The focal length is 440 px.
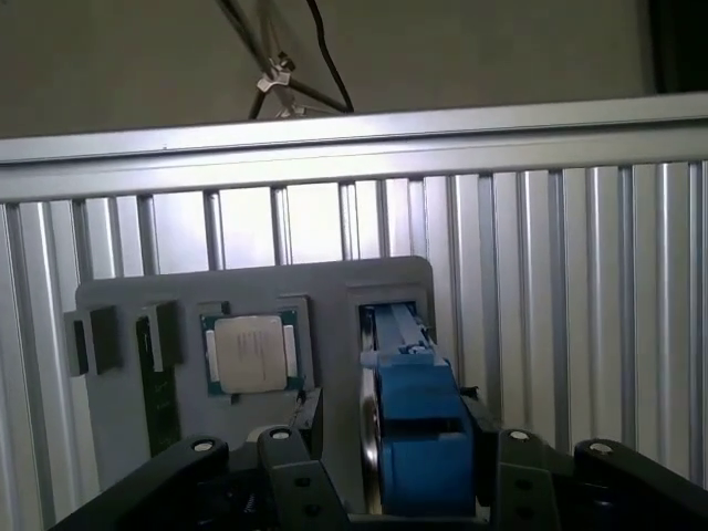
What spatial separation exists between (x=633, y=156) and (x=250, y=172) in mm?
222

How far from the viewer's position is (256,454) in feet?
0.352

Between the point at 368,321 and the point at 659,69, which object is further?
the point at 659,69

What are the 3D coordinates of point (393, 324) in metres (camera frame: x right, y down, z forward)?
(0.017, 0.023, 0.190)

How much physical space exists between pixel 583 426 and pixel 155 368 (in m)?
0.246

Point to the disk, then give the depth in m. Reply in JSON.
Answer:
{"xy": [415, 425], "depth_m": 0.113}

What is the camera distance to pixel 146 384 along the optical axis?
8.95 inches

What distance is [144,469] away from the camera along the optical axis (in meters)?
0.092

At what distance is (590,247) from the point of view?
0.254 meters

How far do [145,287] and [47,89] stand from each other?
112.7 cm

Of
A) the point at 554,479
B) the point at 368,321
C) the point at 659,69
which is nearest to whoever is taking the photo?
the point at 554,479

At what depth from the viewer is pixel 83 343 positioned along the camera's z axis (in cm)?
23.0

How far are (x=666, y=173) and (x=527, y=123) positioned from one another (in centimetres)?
8.7

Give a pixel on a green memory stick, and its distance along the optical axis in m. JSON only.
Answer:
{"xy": [158, 382], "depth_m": 0.236}

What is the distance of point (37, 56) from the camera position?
1.059 meters

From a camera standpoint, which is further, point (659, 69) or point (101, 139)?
point (659, 69)

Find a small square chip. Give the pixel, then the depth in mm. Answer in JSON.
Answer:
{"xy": [252, 352], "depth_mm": 237}

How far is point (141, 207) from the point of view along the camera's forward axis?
256mm

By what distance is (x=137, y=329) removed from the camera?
22.5cm

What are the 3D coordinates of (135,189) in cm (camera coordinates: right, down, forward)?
(-12.7, -4.8, 25.3)
